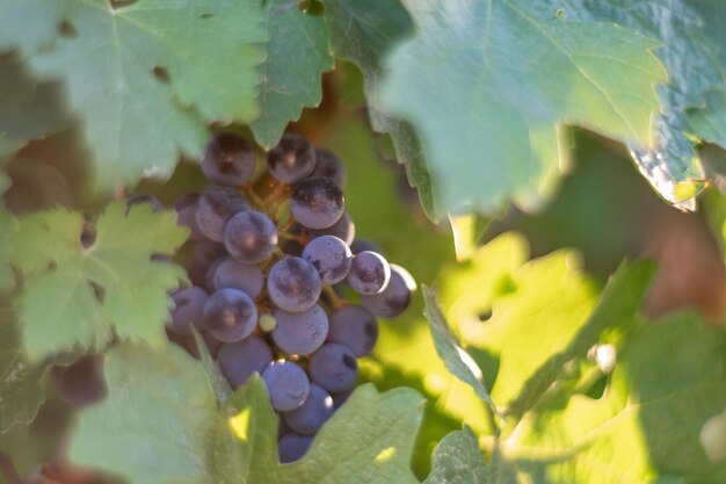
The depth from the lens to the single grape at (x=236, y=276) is 41 centimetres.
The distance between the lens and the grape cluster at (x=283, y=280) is 40 centimetres.
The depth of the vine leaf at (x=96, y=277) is 36 centimetres.
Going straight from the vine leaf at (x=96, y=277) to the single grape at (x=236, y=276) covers 5 centimetres.
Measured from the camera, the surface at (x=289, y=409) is 40 centimetres away.
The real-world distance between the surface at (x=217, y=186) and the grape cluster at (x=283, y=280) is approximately 3 centimetres.
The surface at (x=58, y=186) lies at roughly 41 centimetres from the camera.
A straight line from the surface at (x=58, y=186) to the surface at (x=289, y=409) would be 8 centimetres long.
